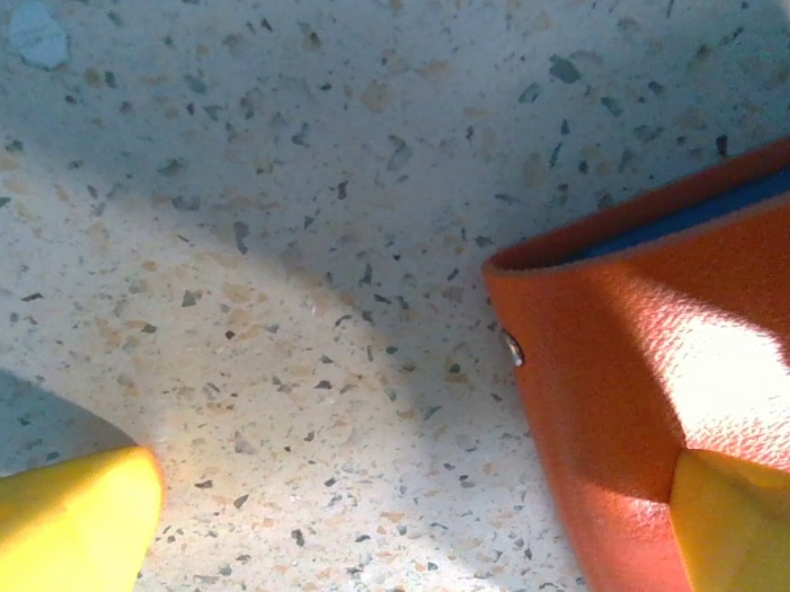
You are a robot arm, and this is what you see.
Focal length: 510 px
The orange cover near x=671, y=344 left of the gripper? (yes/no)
no

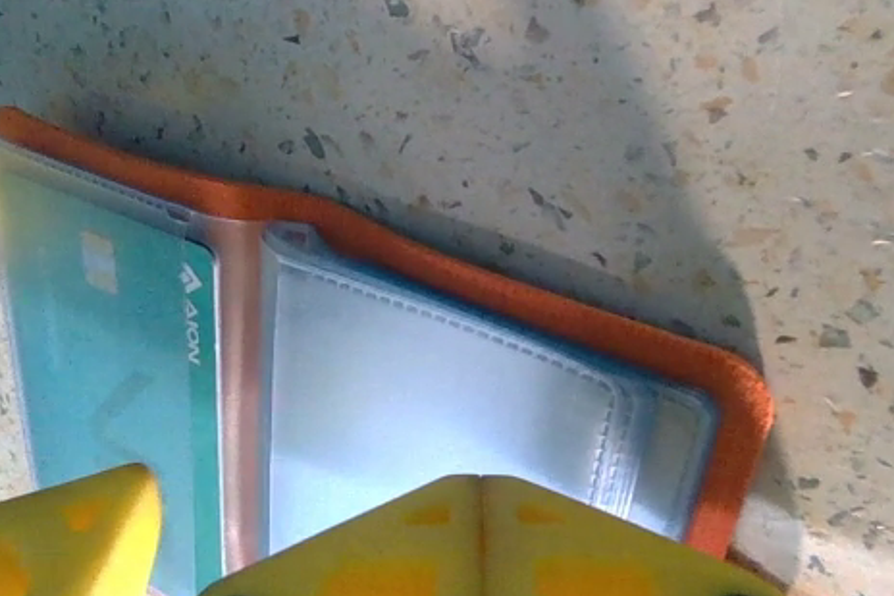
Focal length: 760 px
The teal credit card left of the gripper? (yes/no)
yes

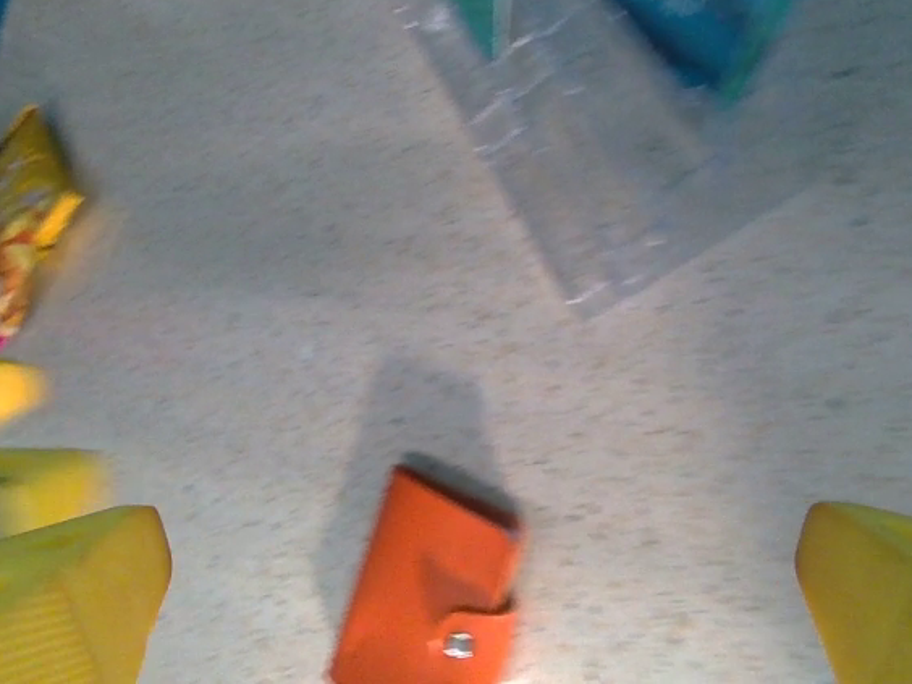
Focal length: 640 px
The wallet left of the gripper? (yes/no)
yes

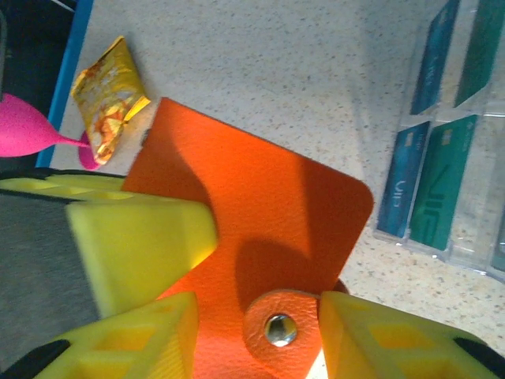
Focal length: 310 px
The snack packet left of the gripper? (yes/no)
yes

